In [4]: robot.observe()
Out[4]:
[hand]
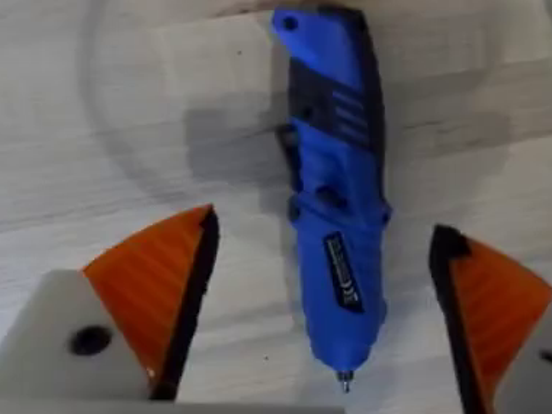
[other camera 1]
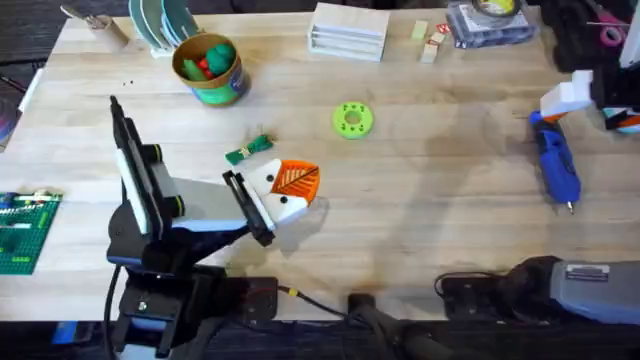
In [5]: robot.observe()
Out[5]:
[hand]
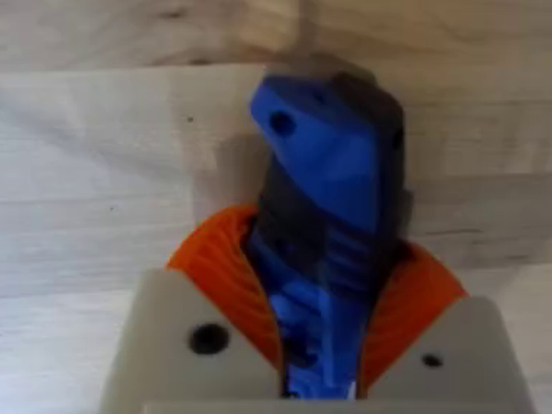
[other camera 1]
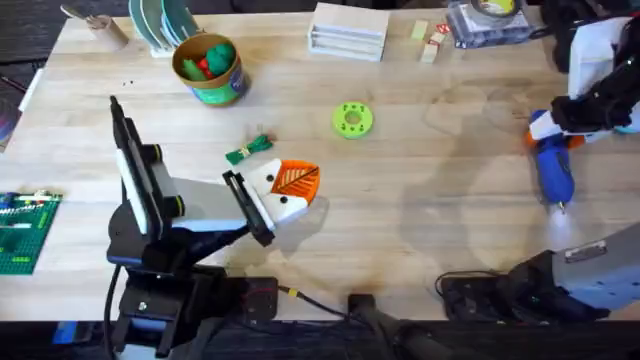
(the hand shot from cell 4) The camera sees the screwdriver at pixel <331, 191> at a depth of 264 millimetres.
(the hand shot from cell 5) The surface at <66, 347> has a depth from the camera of 237 millimetres.
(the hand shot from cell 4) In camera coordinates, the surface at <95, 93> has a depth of 275 millimetres.
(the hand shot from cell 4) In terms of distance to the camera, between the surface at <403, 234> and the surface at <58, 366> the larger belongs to the surface at <403, 234>.
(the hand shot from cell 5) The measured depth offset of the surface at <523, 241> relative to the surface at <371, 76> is 41 millimetres.
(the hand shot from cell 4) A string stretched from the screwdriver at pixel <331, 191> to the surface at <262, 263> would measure 79 millimetres.
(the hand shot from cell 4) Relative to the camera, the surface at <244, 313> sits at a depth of 333 millimetres.
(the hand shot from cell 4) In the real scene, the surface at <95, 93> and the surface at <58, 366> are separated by 170 millimetres, point to point.
